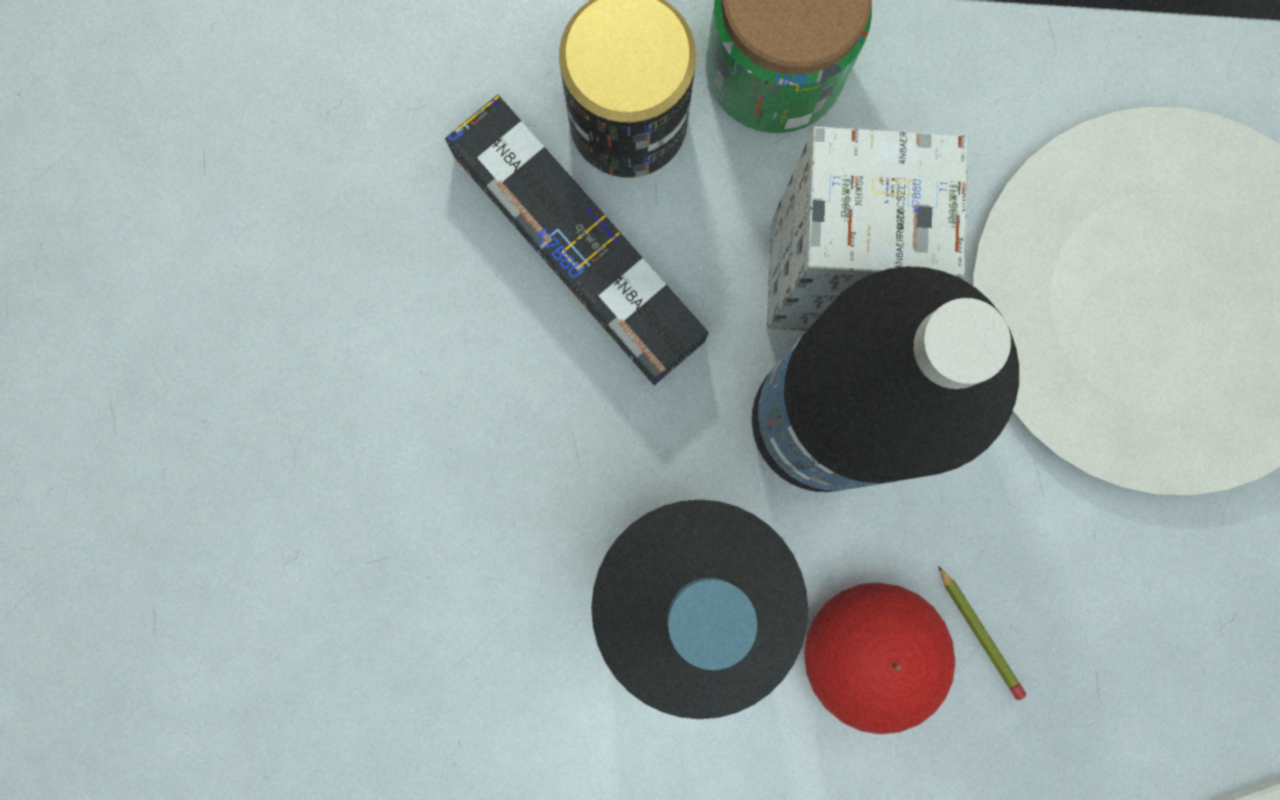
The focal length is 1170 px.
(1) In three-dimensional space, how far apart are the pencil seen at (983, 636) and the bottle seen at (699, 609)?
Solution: 358 mm.
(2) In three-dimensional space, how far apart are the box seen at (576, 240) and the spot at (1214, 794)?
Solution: 500 mm.
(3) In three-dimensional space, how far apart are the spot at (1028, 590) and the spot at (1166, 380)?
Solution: 154 mm.
